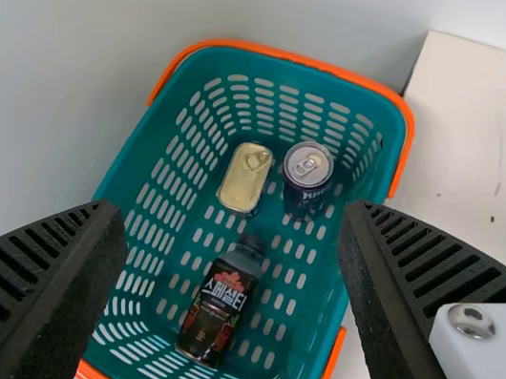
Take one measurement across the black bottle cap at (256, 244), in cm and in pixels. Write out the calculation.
Physical size ≈ 3.9 cm
Edge pixels: (239, 236), (266, 249)
Size in the image = √((266 − 239)² + (249 − 236)²) = 30 px
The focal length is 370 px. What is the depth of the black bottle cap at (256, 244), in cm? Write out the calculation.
Depth = focal length × physical size ÷ size in the image = 370 × 3.9 ÷ 30 = 48.1 cm
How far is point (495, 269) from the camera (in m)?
0.081
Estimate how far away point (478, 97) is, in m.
0.442
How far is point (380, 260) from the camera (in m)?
0.092
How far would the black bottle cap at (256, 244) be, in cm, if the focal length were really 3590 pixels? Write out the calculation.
Depth = focal length × physical size ÷ size in the image = 3590 × 3.9 ÷ 30 = 466.7 cm
